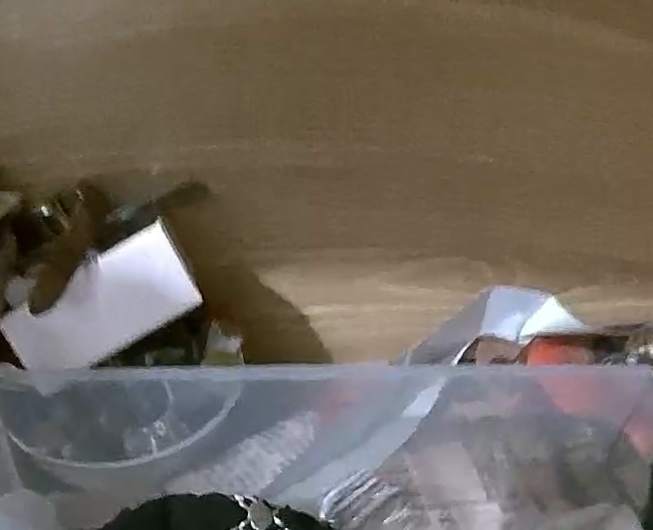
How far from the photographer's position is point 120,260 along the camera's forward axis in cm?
21.0

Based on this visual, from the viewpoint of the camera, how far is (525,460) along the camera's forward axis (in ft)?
0.882

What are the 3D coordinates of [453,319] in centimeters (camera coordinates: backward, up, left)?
(-30.9, -2.7, -6.5)

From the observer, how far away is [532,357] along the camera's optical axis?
0.360 metres

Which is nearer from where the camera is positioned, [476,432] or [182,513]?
[182,513]

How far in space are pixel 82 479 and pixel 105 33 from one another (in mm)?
181

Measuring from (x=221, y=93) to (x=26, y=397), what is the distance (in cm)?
14.9

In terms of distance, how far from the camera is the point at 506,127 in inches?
11.58

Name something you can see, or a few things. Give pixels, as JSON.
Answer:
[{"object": "bin", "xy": [164, 391]}]

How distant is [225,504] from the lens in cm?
16.6

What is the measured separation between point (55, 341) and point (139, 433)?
0.047m

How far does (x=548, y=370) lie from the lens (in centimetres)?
21.7

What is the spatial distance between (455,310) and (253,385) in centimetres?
17.9

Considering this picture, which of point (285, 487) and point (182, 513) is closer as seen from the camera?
point (182, 513)

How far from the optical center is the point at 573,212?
12.86 inches

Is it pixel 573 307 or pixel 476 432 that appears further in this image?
pixel 573 307

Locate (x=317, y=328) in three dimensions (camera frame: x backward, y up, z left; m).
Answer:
(-0.328, -0.034, 0.005)

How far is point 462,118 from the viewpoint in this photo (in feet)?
0.942
